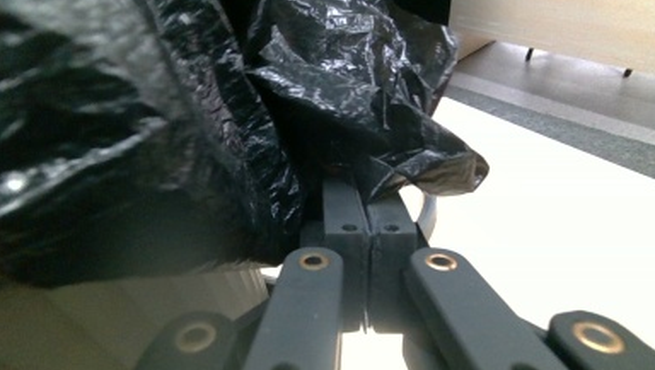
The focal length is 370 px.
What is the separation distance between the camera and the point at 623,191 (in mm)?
360

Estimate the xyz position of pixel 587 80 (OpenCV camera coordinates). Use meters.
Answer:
(1.190, -0.477, 1.687)

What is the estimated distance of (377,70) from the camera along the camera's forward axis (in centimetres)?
11.2

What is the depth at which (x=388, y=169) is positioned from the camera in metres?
0.094

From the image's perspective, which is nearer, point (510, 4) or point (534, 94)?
point (510, 4)

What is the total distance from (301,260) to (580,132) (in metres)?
1.700

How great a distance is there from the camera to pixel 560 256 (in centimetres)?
31.9

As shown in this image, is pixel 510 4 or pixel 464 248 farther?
pixel 510 4

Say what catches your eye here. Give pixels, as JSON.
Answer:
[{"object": "bag", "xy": [338, 69]}]

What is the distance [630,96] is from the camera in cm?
155.1

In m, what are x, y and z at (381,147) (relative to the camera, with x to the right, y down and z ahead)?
(0.014, -0.010, 0.097)

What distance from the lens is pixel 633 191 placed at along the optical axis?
358 millimetres

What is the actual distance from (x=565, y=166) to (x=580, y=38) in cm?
127.6

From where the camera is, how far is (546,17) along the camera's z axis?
4.600ft

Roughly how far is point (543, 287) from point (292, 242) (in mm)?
284

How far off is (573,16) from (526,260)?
55.51 inches

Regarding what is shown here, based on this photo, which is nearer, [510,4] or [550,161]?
[550,161]

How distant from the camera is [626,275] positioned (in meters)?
0.298
